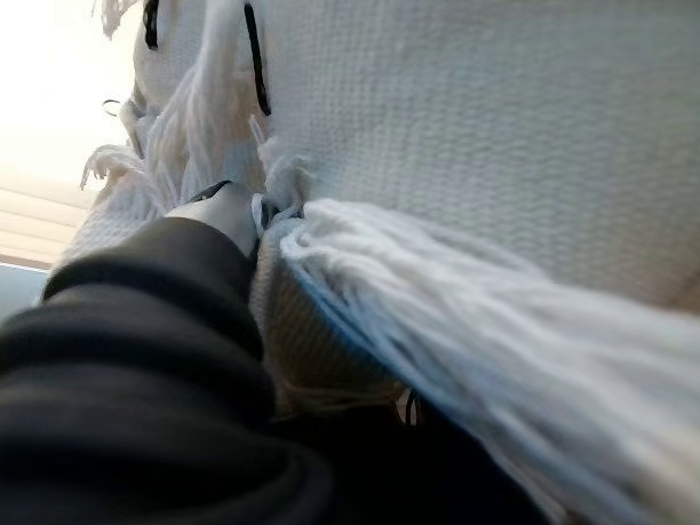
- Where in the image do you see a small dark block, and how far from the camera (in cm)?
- not visible
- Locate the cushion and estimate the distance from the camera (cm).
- column 496, row 105, 7.8 cm
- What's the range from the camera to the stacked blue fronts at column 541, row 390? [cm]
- not in the image
